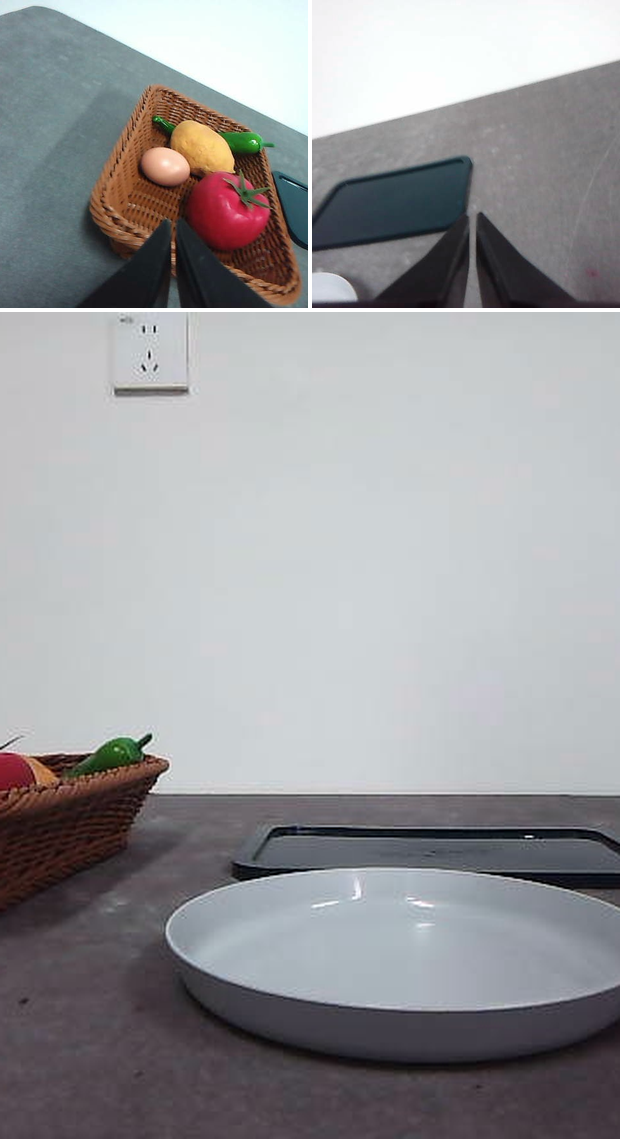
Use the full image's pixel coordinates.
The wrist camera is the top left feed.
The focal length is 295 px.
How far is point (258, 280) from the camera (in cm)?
24.0
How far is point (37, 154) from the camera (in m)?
0.32
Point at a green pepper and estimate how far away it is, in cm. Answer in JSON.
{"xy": [240, 140], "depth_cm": 42.0}
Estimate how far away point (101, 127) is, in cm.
40.4
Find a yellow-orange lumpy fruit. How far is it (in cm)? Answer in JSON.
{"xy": [202, 146], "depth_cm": 36.1}
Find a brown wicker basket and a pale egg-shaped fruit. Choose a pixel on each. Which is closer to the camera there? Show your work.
Brown wicker basket: at (120, 195), depth: about 28.4 cm
Pale egg-shaped fruit: at (164, 167), depth: about 32.7 cm
Comparison: 28.4 < 32.7
Answer: brown wicker basket
